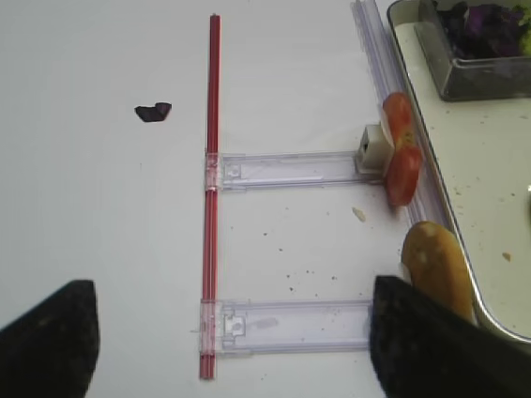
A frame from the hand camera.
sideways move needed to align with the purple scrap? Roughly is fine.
The left/right gap between the gripper fingers and the purple scrap measures 75 mm left.
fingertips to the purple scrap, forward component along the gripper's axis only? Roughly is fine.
To be level with the purple scrap, the gripper must still advance 357 mm.
